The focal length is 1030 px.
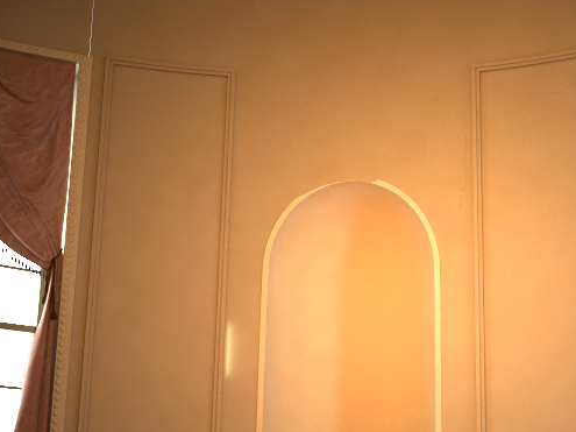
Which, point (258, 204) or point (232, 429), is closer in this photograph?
point (232, 429)

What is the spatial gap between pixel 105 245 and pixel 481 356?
2.05 m

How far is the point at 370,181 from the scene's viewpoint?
5702 millimetres

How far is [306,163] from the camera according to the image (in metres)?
5.78

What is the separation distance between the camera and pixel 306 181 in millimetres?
5754

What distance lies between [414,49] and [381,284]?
1.35 metres

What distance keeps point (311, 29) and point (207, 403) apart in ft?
7.20

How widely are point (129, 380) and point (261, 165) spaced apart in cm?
135

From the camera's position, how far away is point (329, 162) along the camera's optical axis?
18.9 feet

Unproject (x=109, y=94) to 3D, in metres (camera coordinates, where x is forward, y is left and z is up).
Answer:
(5.79, 0.94, 0.65)

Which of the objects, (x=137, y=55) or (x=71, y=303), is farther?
(x=137, y=55)

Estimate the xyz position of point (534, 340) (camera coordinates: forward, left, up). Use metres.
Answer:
(5.15, -1.26, -0.63)

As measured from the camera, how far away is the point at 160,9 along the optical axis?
601cm

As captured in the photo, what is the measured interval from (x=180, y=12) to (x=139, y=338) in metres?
1.87

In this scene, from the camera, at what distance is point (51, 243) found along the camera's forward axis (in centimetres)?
552

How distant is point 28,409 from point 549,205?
9.20 feet

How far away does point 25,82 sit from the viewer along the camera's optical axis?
5.71m

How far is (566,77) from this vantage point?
5.47 m

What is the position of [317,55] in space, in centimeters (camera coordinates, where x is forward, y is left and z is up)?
(597, -17, 91)

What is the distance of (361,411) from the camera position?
5.79 m

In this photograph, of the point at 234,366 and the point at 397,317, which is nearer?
the point at 234,366
